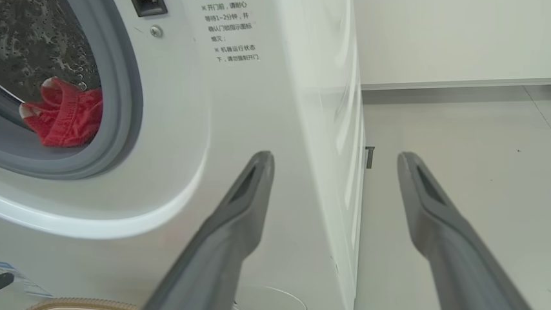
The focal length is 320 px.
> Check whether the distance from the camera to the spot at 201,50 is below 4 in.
Nope.
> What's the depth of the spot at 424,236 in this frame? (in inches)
About 3.1 in.
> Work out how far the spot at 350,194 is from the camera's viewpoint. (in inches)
About 16.9 in.
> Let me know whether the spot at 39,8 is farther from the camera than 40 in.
Nope.
